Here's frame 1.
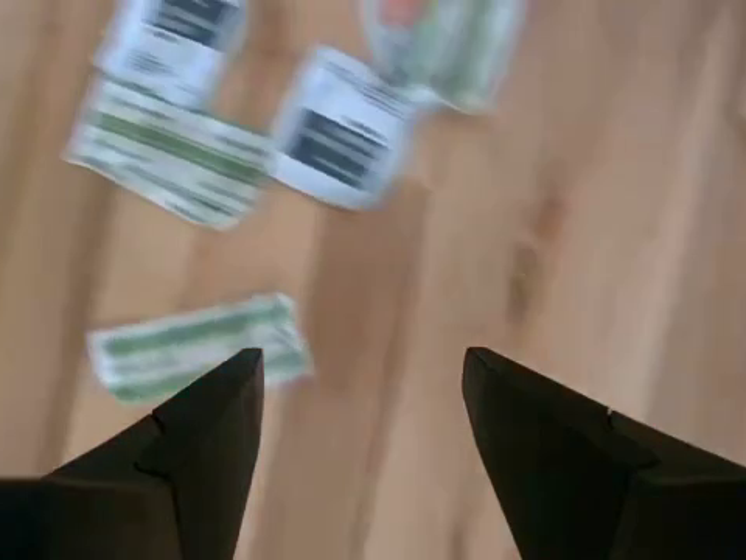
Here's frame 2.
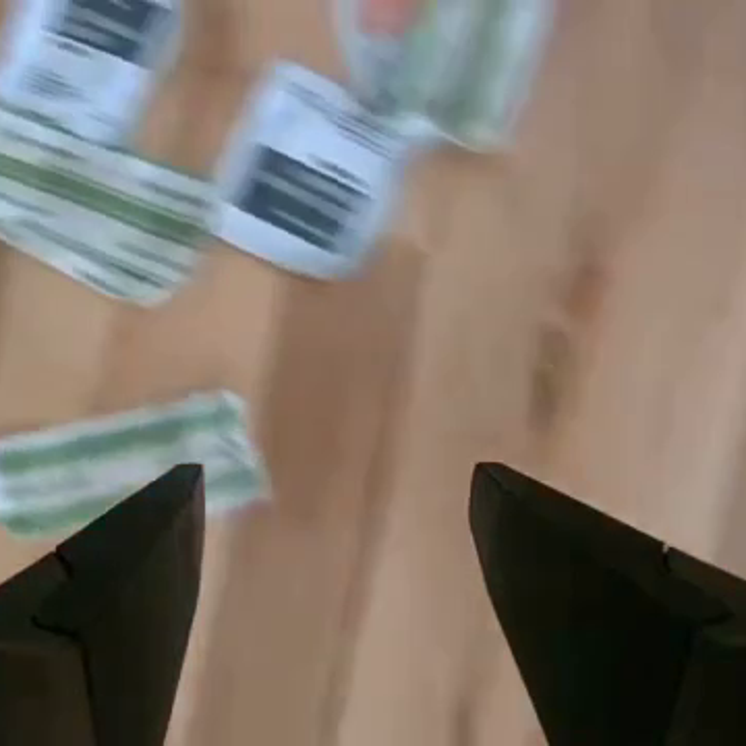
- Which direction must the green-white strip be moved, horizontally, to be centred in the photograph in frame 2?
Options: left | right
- right
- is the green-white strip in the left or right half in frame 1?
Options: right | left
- left
